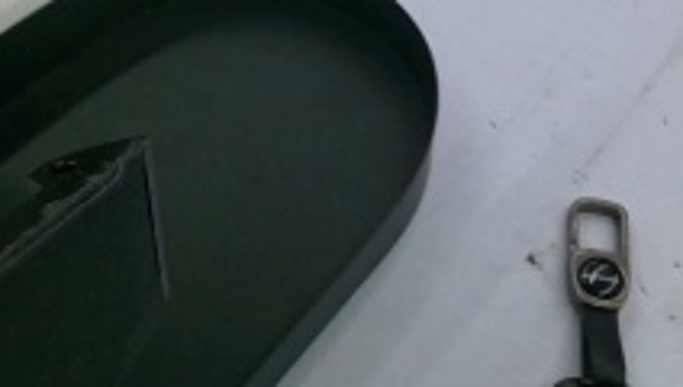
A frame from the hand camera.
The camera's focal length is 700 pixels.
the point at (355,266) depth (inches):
9
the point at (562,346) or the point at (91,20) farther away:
point at (91,20)
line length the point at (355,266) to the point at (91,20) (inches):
6
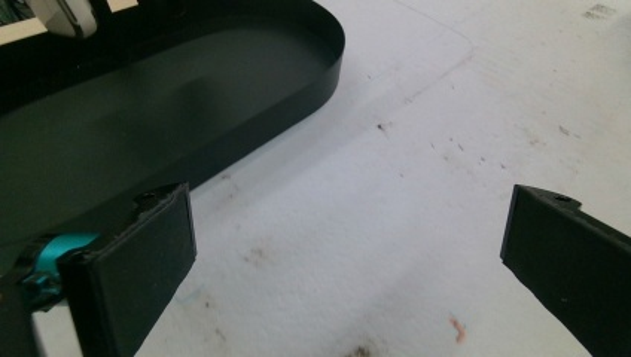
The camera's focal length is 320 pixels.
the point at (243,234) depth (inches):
7
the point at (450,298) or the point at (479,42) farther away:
point at (479,42)
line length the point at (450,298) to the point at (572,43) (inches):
13
